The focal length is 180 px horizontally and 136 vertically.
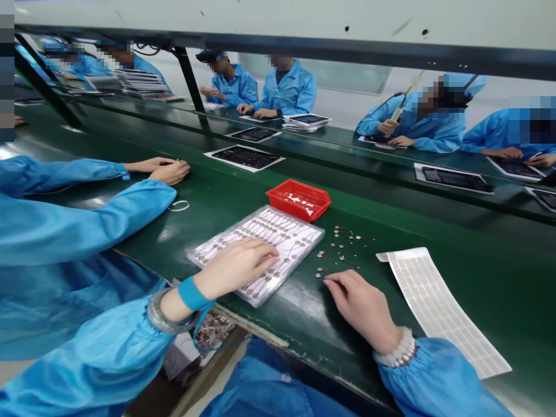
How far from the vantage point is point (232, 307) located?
315 mm

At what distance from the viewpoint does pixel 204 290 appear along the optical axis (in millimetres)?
229

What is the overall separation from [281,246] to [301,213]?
0.376 feet

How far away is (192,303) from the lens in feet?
0.735

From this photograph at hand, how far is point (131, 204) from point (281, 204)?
33.5 cm

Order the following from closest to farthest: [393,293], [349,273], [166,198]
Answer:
1. [349,273]
2. [393,293]
3. [166,198]

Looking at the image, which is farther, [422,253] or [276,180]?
[276,180]

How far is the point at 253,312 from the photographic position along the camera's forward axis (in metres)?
0.308

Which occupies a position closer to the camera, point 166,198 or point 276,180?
point 166,198

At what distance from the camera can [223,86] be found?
1554 mm

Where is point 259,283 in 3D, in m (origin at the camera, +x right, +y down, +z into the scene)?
(-0.028, 0.163, 0.304)

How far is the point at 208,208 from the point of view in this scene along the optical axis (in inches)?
20.69

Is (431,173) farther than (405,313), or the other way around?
(431,173)

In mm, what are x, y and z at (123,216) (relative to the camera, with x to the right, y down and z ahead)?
(-312, 21, 413)

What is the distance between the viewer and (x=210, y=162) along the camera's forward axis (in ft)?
2.346

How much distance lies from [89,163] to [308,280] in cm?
73.0

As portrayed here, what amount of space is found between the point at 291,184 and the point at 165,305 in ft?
1.331

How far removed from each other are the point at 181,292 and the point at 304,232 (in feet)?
0.786

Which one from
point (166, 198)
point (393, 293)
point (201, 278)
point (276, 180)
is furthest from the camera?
point (276, 180)

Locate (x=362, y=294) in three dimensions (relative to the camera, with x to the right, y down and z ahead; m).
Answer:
(0.120, 0.162, 0.243)

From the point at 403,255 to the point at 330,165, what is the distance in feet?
1.684

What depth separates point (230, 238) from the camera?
38.0 cm

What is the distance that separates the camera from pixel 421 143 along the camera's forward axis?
0.898 m
